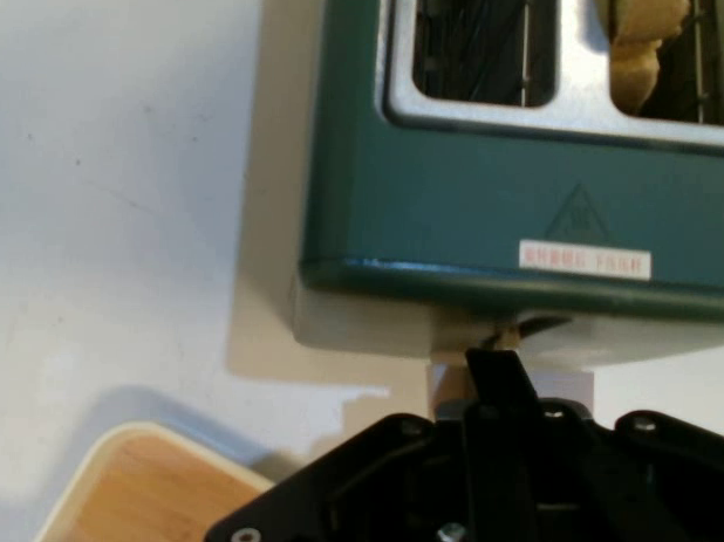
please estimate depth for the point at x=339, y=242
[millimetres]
The depth is 158 mm.
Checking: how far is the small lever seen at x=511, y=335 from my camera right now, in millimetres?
About 194 mm from the camera.
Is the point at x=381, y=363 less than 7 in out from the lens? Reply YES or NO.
NO
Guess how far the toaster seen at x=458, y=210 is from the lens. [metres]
Somewhere near 0.160 m.
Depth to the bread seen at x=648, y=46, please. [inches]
Maybe 6.6 in.
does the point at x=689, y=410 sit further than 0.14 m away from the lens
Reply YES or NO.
YES
